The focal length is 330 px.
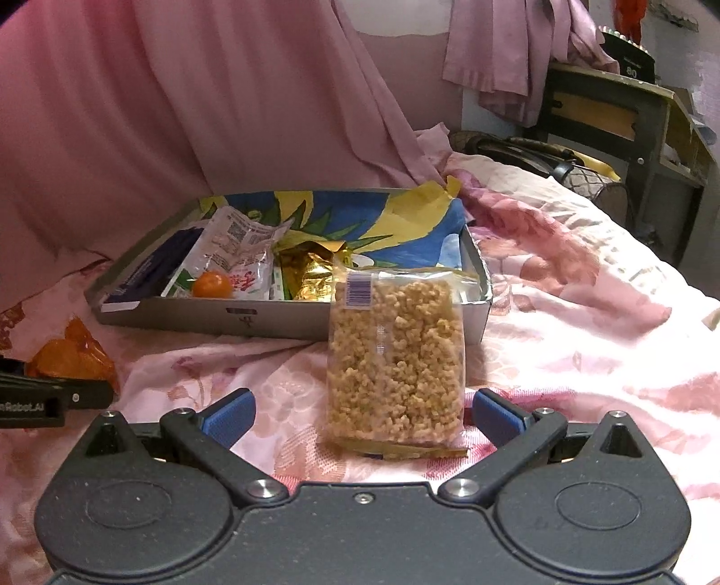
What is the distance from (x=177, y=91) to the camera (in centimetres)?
31.3

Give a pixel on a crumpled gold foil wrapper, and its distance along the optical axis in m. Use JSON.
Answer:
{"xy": [315, 275], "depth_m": 0.256}

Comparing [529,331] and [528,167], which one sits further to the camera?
[528,167]

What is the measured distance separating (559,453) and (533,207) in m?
0.297

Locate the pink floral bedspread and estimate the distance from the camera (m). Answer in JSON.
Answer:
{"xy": [563, 351], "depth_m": 0.232}

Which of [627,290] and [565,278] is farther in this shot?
[565,278]

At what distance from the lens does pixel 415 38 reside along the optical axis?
1.572ft

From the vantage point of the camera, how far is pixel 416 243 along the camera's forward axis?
0.349 metres

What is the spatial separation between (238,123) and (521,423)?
0.494 m

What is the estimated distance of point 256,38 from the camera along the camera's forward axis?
1.129 ft

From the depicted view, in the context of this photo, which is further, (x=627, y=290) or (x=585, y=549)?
(x=627, y=290)

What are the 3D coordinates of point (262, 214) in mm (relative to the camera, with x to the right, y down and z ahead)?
(-132, -126, 415)

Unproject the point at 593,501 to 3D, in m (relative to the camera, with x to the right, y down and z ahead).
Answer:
(0.043, 0.036, 0.044)

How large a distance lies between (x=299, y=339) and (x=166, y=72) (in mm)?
381

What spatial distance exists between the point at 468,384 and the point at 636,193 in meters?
0.598

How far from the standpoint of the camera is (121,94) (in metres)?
0.293

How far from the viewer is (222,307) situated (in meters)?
0.219

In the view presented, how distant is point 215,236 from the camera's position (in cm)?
29.9

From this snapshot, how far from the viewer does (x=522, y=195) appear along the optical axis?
1.137 feet
